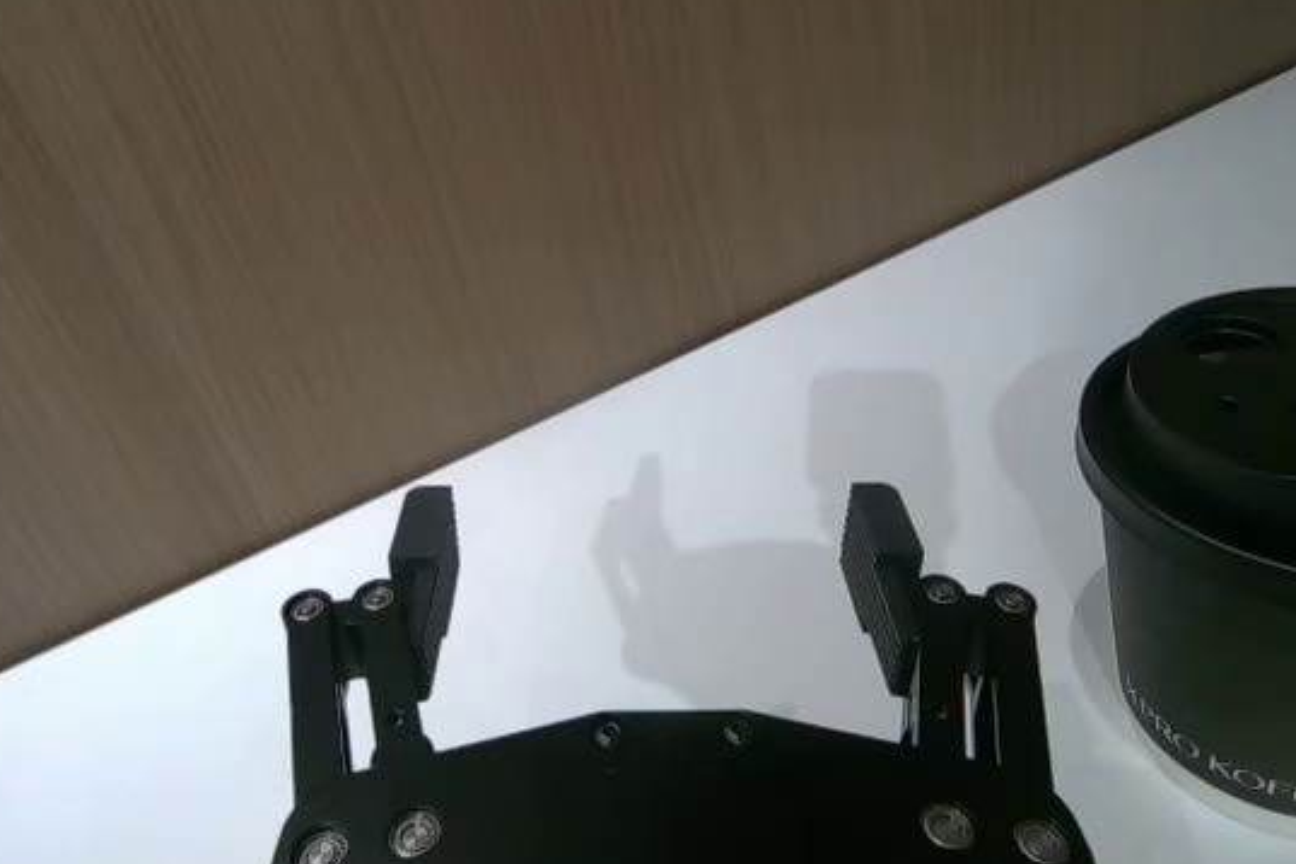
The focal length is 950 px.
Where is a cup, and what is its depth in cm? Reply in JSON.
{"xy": [1248, 556], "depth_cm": 17.0}
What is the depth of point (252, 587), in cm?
37.0
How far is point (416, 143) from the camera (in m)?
0.351
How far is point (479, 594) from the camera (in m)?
0.340
